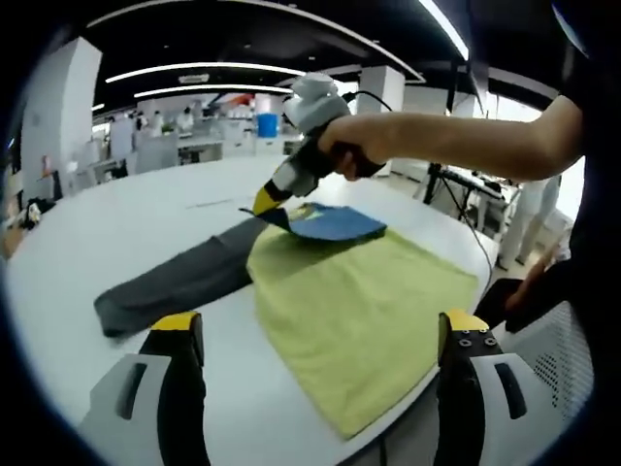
**What depth would a depth sensor at the camera report for pixel <259, 80>? In mm, please.**
about 5316 mm

**Depth estimate for the dark grey sleeve at <180, 282>, please. In mm, please.**
about 238 mm

**Which one is closer to the lens, pixel <243, 150> or the garment at <358, 301>, in this image?**
the garment at <358, 301>

**Need the camera-distance difference: pixel <436, 316> minus pixel <222, 360>. In mm, please.**
about 80 mm

**How far from the dark grey sleeve at <180, 282> is the garment at <358, 301>? In mm, please.**
about 251 mm

**Between pixel <222, 360> and pixel <231, 61>, what's the distance? In mm, please.**
about 5874 mm

**How do pixel <231, 61> and pixel <181, 238> compare, which is closer to the camera?**
pixel <181, 238>

